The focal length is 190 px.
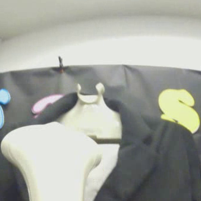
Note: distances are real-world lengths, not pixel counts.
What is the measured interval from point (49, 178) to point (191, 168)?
0.827ft

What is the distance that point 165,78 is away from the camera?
0.923 metres

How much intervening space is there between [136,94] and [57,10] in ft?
5.086

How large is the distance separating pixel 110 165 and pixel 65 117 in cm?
13.5

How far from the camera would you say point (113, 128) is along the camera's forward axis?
31.6 centimetres

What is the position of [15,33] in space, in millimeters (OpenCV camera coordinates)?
(-941, -1007, 2034)

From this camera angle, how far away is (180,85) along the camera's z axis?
0.892m

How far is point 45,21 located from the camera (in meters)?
1.938

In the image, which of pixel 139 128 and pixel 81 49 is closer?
pixel 139 128

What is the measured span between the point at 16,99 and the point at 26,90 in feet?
0.271

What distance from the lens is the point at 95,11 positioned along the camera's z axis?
6.018 feet

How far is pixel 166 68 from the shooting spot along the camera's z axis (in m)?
0.967

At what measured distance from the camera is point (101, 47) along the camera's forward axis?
151.5cm

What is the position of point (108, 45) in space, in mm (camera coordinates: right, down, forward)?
(79, -523, 1518)

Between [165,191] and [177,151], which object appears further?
[177,151]

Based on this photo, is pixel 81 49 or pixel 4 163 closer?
pixel 4 163

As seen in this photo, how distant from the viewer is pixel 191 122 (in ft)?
2.524

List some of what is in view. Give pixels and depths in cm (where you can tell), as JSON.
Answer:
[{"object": "jacket", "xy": [156, 194], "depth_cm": 22.6}, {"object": "hanger", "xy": [94, 116]}]
